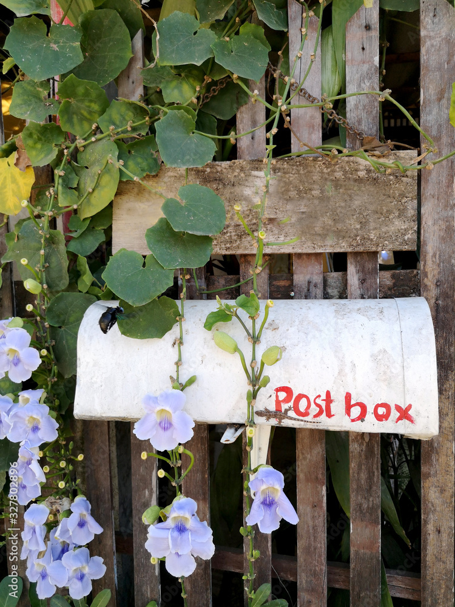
How long is the horizontal wooden board near (292,200) please? Use a full sentence.
The actual length of the horizontal wooden board near (292,200) is close to 40.8 cm.
Measure the mailbox body near (300,387) for me, longest side. Use a full sentence.
The span of the mailbox body near (300,387) along its longest direction is 42.4 cm.
Compare the depth of the mailbox body near (300,387) and the weathered wooden plank near (363,289); which is closer to the camera? Use a full sentence.
Looking at the mailbox body near (300,387) and the weathered wooden plank near (363,289), what sits nearer the lens is the mailbox body.
Tell me the distance from the viewpoint to the horizontal wooden board near (292,200). Use a full sentence.
The image puts the horizontal wooden board near (292,200) at a depth of 80.5 cm.
What is the true 3D distance from the mailbox body near (300,387) to the weathered wooden plank near (363,289)? Use a full sentence.
The actual distance between the mailbox body near (300,387) and the weathered wooden plank near (363,289) is close to 19.4 cm.
